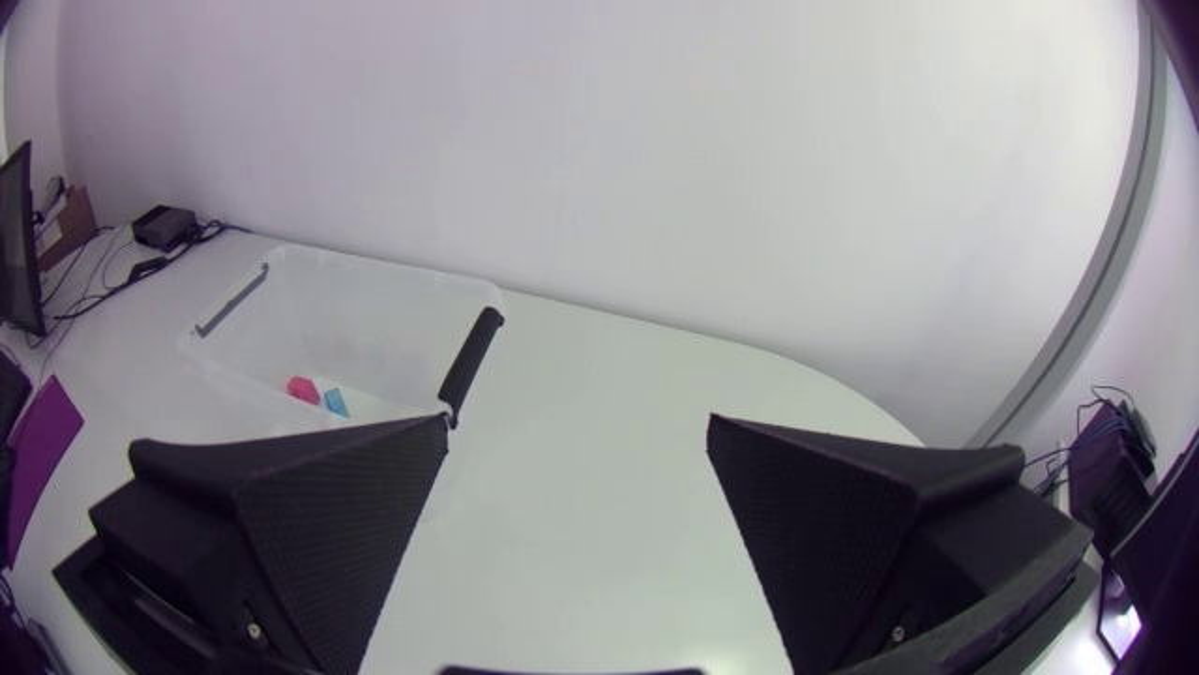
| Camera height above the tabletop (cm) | 39.7 |
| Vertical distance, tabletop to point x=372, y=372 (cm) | 3.6 |
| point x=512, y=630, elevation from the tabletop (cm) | 0.0 |
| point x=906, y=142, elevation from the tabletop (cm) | 38.8 |
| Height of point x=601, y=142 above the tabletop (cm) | 25.7 |
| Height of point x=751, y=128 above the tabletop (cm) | 32.4 |
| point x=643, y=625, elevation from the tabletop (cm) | 0.0 |
